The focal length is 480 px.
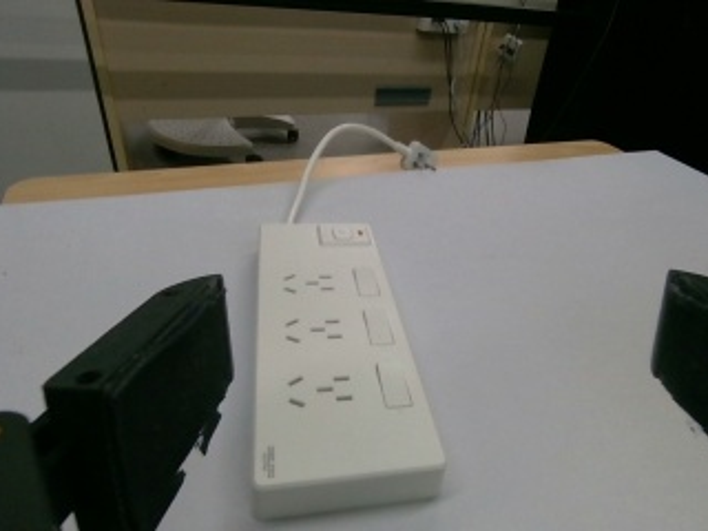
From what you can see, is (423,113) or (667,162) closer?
(667,162)

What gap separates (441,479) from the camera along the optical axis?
8.58 inches

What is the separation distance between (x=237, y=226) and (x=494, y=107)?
1.64 metres

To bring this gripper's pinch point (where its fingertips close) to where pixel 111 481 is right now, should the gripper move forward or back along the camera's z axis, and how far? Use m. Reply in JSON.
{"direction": "back", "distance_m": 0.050}

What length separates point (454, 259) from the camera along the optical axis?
1.302 feet

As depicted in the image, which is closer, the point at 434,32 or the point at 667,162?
the point at 667,162

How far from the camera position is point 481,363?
30.0 cm

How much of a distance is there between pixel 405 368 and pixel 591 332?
16.0 centimetres

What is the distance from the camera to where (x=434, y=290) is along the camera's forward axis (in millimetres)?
360

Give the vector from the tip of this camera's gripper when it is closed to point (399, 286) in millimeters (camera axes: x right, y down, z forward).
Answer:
(16, 8, 248)

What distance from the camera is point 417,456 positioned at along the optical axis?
8.50 inches

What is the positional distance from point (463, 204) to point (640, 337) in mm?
212

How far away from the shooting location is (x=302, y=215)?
0.43m

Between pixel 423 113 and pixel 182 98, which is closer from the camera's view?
pixel 182 98

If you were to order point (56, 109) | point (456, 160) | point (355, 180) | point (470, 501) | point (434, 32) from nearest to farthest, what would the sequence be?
1. point (470, 501)
2. point (355, 180)
3. point (456, 160)
4. point (56, 109)
5. point (434, 32)

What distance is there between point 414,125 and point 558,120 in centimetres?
51.0

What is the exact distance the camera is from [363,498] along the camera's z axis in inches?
8.45

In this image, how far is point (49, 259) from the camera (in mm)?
354

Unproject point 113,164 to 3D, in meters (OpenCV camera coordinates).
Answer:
(-0.695, -0.293, 1.447)

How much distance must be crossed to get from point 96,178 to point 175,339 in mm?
497

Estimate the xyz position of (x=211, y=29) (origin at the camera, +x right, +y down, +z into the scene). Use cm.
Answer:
(-39.2, -65.2, 135.4)

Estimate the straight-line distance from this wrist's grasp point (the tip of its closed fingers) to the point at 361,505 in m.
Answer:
0.15

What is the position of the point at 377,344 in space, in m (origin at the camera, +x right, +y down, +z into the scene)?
(0.014, 0.045, 0.273)

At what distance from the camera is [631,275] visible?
39.9 cm

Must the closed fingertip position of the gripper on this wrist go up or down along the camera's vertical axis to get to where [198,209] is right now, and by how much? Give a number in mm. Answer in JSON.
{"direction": "up", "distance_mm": 57}

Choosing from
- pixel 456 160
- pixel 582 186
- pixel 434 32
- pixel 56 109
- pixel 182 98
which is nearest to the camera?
pixel 582 186

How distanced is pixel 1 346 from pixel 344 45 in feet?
4.70
